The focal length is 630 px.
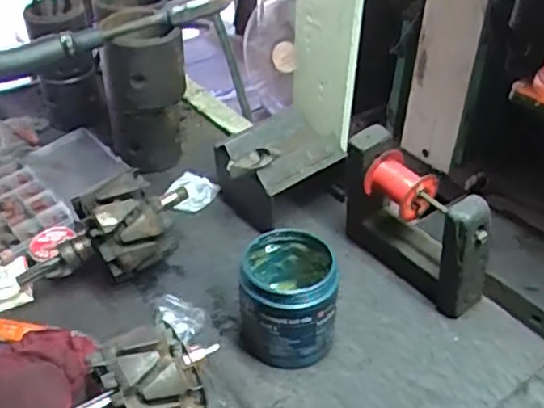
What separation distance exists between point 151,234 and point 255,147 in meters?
0.186

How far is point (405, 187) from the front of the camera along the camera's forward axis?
62.0cm

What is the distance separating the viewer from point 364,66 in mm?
2162

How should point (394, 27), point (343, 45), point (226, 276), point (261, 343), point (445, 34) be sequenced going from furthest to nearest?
point (394, 27) → point (445, 34) → point (343, 45) → point (226, 276) → point (261, 343)

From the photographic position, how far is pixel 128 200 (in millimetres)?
640

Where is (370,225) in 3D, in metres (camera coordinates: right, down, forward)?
(0.113, 0.025, 0.723)

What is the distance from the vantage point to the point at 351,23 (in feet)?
2.818

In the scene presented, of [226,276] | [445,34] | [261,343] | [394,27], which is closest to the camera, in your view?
[261,343]

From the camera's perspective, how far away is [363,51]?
6.814ft

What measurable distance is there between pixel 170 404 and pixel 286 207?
333 millimetres

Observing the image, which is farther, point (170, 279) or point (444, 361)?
point (170, 279)

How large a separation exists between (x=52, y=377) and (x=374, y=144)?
39.1 cm

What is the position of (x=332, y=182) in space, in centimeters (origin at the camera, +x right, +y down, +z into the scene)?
(7.4, -2.6, 76.4)

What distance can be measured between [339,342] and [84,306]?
27.6 cm

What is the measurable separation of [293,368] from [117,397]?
0.182 meters

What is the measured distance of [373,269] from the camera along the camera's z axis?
0.718 metres

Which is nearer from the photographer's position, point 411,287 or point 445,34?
point 411,287

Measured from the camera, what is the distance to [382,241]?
712mm

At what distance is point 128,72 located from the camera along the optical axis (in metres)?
0.697

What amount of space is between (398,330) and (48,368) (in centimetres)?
34.6

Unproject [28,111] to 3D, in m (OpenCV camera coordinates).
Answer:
(-0.360, -0.137, 0.928)

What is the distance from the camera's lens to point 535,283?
3.036ft
